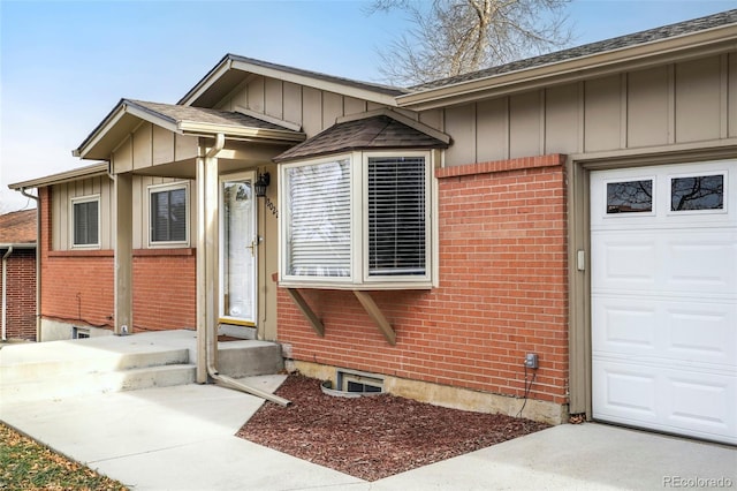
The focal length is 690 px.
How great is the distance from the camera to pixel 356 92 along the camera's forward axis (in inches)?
278

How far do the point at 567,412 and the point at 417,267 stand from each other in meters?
1.90

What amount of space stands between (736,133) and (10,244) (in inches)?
641

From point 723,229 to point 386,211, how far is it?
290 centimetres

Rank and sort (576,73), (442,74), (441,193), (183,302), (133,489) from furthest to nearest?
(442,74) > (183,302) > (441,193) > (576,73) > (133,489)

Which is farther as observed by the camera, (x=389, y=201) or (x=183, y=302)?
(x=183, y=302)

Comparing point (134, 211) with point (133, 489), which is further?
point (134, 211)

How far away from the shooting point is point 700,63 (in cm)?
492

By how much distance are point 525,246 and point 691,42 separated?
2.08m

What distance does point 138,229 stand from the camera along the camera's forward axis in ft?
38.8

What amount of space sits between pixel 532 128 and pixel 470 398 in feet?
8.15

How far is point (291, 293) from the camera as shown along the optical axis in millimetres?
7648

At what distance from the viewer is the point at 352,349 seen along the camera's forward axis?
7.54 metres

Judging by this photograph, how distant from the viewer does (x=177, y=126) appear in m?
7.30

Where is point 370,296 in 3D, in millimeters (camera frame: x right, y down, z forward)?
(17, 501, 6750)

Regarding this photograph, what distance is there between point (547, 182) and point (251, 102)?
15.5ft

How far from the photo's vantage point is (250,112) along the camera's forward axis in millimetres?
9102

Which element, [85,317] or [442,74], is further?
[442,74]

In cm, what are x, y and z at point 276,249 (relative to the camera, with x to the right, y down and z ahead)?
(-114, 5, 859)

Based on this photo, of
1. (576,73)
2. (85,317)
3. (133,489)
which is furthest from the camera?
(85,317)

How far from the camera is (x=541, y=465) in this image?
4629 mm

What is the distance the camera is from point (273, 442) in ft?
17.7

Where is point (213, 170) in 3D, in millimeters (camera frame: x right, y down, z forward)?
(-1755, -855, 7820)
